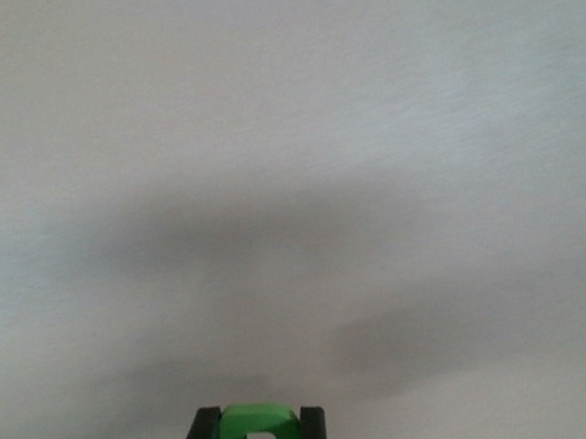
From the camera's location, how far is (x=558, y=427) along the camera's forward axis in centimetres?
20.1

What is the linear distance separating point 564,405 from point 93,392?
0.650ft

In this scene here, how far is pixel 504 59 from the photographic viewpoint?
19.2cm

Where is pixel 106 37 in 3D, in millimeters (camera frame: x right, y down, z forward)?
(-73, -71, 201)

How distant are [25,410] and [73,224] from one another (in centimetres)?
8.7

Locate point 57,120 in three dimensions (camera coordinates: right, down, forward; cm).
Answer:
(-9.5, -4.0, 20.5)

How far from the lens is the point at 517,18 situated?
0.626ft

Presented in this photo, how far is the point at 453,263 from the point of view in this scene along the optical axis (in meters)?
0.199

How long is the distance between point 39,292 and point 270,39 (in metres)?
0.141

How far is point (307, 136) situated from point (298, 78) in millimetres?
22

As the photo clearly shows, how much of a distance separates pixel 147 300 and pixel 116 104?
3.15 inches

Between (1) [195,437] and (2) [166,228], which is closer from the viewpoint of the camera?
(1) [195,437]

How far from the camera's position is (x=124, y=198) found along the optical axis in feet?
0.675

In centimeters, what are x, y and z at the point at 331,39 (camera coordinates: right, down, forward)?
(1.5, -6.8, 19.6)

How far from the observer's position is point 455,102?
0.638 ft

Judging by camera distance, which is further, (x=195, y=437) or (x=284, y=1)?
(x=284, y=1)

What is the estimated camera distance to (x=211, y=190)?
0.203 meters

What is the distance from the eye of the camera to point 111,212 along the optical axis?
207 millimetres

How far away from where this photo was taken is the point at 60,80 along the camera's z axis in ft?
0.669

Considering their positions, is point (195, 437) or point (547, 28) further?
point (547, 28)

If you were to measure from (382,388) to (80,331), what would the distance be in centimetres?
13.0
